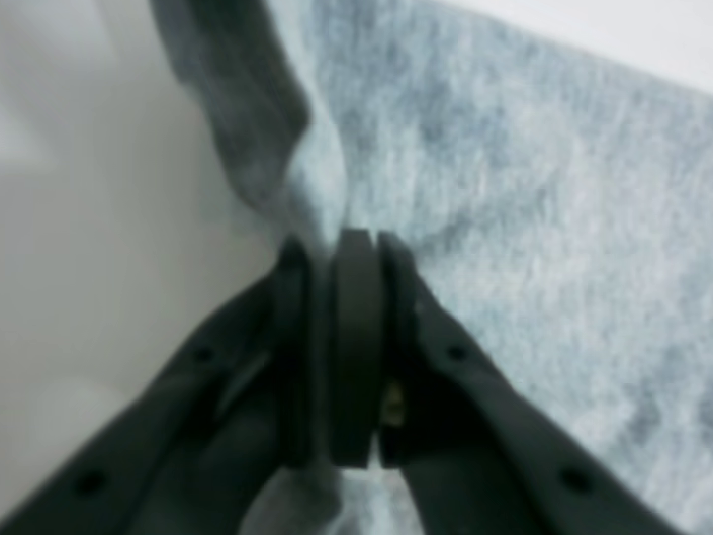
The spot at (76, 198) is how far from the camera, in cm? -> Somewhere near 10.2 centimetres.
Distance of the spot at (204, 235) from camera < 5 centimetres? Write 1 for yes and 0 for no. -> 0
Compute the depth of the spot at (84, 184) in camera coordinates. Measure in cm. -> Maybe 10.3 centimetres.
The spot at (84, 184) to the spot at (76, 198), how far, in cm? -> Just about 0.3 centimetres.
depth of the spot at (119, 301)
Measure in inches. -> Around 4.1 inches.
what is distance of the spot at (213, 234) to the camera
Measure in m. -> Approximately 0.108 metres.
